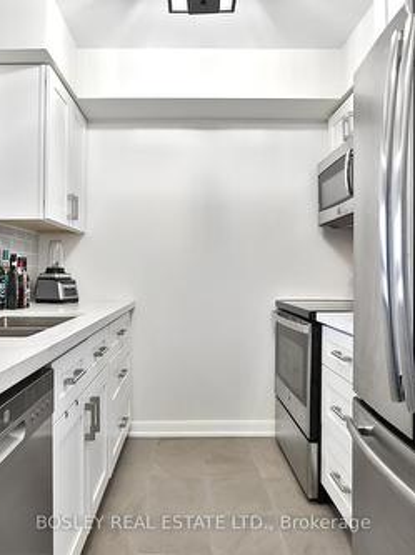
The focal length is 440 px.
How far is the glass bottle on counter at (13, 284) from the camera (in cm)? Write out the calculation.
Endpoints: (12, 253), (12, 309)
Actual span: about 29.7 cm
Span in the image = 309 - 253 = 56 px
Depth = focal length * actual span / span in the image = 440 * 29.7 / 56 = 233.4 cm
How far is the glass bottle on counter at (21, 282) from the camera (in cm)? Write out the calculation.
Endpoints: (21, 256), (23, 308)
Actual span: about 27.8 cm
Span in the image = sqrt((23 - 21)^2 + (308 - 256)^2) = 52 px
Depth = focal length * actual span / span in the image = 440 * 27.8 / 52 = 235.2 cm
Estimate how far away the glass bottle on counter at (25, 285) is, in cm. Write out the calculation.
Endpoints: (24, 256), (26, 307)
Actual span: about 28.4 cm
Span in the image = sqrt((26 - 24)^2 + (307 - 256)^2) = 51 px
Depth = focal length * actual span / span in the image = 440 * 28.4 / 51 = 245.0 cm
